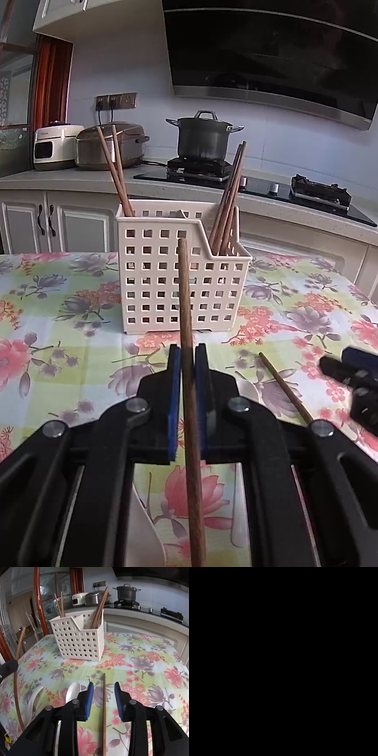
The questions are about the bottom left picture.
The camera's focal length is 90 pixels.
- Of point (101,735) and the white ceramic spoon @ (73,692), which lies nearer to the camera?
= point (101,735)
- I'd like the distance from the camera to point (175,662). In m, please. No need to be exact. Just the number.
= 0.23
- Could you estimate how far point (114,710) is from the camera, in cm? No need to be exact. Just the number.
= 16
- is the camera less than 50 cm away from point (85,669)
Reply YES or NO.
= YES.
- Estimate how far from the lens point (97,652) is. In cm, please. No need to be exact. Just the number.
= 26
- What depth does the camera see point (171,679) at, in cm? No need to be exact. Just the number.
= 18
